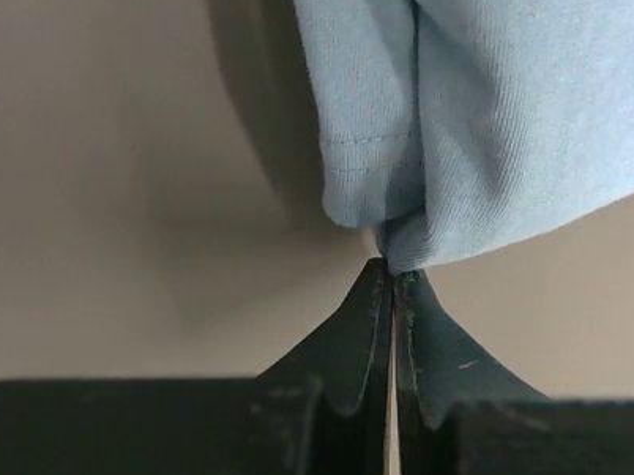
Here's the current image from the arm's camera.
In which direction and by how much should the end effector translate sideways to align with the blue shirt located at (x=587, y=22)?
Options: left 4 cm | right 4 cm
right 4 cm
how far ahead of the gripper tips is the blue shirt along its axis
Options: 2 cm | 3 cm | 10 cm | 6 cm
2 cm
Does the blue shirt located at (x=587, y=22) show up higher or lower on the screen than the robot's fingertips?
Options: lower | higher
higher
